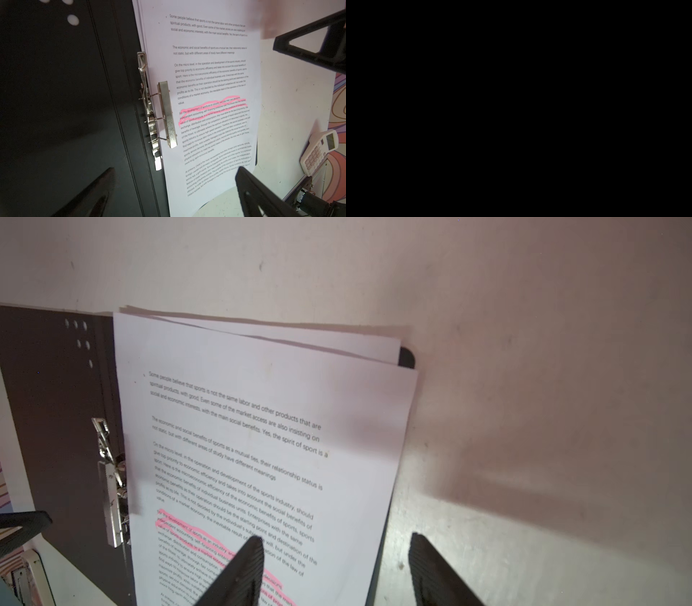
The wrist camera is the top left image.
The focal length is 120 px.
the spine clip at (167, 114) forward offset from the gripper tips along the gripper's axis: 5.2 cm
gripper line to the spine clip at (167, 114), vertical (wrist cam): up 2.3 cm
